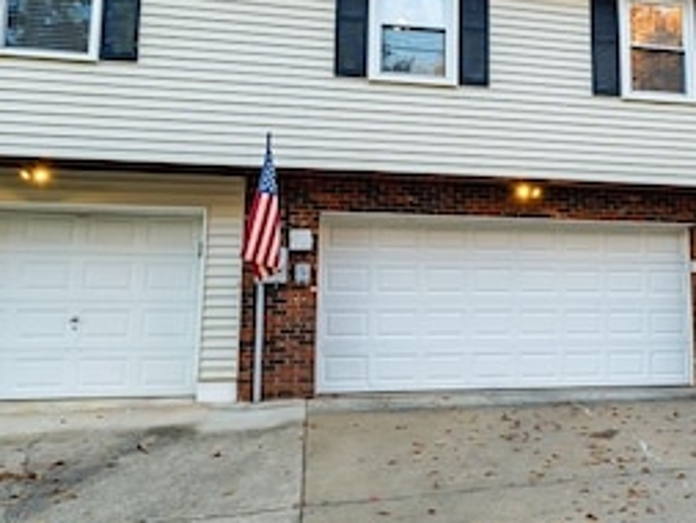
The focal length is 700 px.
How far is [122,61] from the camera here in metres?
8.56

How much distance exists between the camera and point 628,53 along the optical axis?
28.3 feet

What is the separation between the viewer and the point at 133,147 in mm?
8452

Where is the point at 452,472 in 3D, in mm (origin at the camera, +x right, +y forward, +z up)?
(913, 5821, -1734)

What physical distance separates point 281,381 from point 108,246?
271cm

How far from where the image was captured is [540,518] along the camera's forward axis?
469 cm

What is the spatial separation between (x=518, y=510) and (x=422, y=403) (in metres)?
3.54

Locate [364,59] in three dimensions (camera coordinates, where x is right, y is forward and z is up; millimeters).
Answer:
(272, 8611, 2487)

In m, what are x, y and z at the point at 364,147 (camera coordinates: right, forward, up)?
(0.27, 8.48, 1.38)

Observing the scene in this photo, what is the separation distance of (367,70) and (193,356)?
13.4 feet

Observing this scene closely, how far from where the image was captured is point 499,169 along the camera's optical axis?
8438 mm

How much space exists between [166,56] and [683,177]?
6.53 m

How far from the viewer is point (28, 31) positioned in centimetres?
865

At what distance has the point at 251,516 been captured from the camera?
5.27 m

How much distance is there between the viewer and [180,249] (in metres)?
9.40

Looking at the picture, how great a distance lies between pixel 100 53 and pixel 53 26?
1.97 ft

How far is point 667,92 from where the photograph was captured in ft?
28.4

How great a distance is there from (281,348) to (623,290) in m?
4.56
